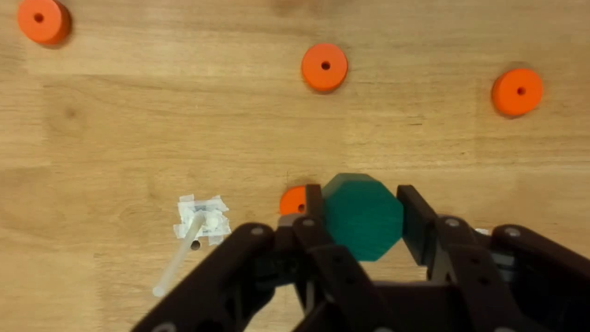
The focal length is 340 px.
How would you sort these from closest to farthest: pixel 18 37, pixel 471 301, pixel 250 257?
pixel 471 301, pixel 250 257, pixel 18 37

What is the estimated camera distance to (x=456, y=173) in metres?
0.292

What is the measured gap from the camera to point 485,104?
28.5cm

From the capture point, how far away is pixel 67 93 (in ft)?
0.935

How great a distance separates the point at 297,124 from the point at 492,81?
0.167 meters

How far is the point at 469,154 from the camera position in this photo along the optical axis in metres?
0.290

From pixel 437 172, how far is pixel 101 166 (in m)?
0.287

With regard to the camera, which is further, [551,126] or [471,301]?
[551,126]

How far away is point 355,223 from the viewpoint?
15.3 cm

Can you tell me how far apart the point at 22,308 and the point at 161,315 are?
319 millimetres

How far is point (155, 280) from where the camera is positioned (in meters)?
0.302

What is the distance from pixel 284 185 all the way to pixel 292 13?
0.141m

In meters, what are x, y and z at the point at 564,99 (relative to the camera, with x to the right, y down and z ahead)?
(0.225, -0.056, 0.285)

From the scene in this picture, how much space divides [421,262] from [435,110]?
0.184 m

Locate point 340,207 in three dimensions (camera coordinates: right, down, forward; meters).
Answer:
(0.020, 0.019, 0.153)

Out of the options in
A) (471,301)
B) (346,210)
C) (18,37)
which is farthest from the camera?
(18,37)

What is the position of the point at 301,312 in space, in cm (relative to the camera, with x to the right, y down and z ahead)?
(0.6, 13.2, 30.6)

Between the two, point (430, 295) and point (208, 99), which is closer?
point (430, 295)

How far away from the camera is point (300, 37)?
28.0 cm

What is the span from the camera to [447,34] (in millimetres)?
280

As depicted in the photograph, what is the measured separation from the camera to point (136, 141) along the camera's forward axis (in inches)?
11.38

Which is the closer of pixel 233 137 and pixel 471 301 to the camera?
pixel 471 301

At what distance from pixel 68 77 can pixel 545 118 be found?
1.311ft
